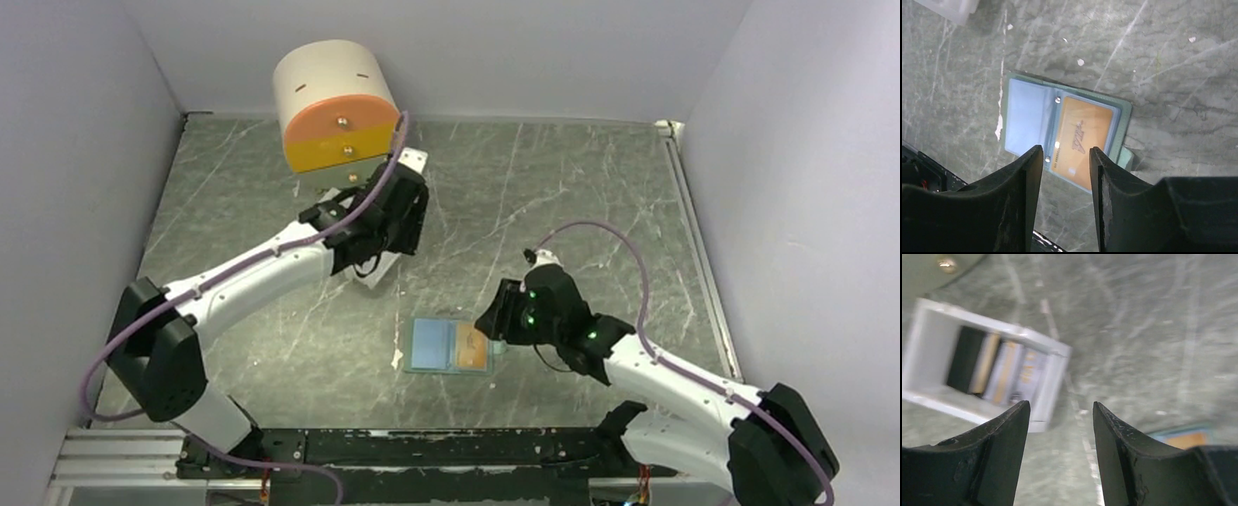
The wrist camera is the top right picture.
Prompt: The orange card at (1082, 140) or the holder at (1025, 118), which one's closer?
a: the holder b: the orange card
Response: b

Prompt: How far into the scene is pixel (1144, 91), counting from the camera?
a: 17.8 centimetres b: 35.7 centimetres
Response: a

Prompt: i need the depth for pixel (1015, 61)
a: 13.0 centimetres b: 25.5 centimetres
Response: b

